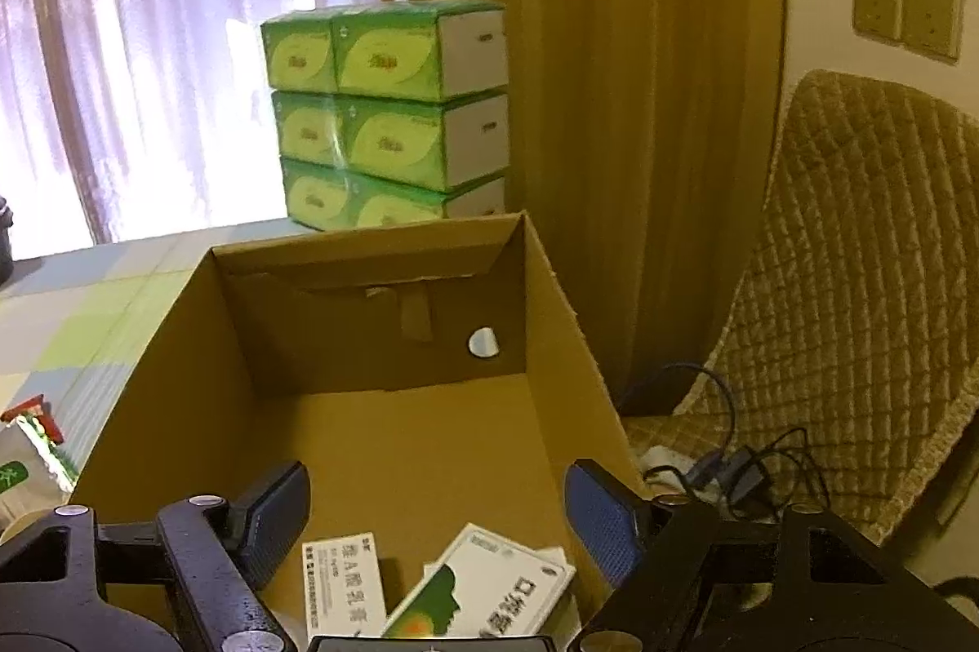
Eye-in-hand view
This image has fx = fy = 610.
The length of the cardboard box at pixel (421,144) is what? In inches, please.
6.2 inches
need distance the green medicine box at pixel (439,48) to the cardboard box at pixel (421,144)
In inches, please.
3.5 inches
